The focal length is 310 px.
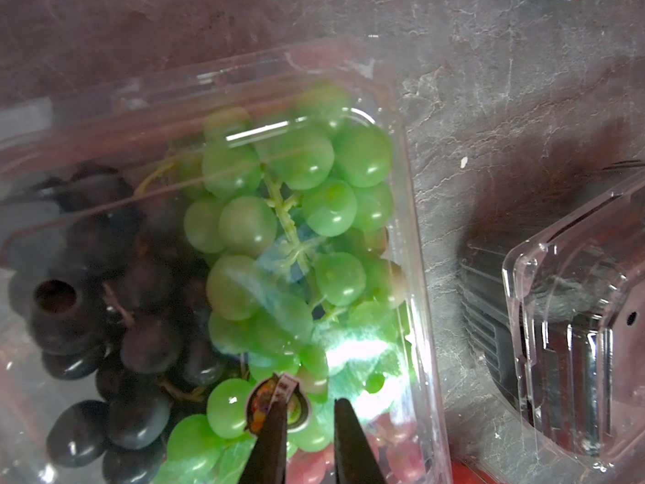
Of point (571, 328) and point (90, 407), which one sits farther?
point (571, 328)

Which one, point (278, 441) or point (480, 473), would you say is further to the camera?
point (480, 473)

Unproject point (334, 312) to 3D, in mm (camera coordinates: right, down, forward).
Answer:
(4, 23, 107)

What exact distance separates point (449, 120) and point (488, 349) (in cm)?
15.1

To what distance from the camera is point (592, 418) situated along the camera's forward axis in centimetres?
18.0

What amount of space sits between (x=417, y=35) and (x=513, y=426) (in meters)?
0.335

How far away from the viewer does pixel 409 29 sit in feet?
0.591

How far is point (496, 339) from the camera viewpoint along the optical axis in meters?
0.208

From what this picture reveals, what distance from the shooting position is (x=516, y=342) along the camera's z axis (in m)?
0.187

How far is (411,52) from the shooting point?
0.603ft

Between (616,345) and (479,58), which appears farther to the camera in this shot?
(479,58)

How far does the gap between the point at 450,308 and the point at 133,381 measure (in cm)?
21.4

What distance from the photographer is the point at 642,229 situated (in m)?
0.183

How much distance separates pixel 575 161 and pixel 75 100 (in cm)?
33.7

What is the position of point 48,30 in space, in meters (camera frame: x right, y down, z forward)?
(-0.112, -0.081, 0.121)

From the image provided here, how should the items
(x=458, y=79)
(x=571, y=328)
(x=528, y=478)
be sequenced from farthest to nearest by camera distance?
1. (x=528, y=478)
2. (x=458, y=79)
3. (x=571, y=328)

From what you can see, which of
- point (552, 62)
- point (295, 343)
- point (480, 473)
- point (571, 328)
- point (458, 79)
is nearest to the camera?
point (295, 343)

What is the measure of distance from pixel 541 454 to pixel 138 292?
428mm

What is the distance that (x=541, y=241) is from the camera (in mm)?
167

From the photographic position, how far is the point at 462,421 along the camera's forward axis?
275mm

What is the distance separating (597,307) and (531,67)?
15.8cm

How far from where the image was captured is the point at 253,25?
0.149 m

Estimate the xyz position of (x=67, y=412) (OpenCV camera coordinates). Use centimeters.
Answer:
(-8.2, 5.1, 9.6)
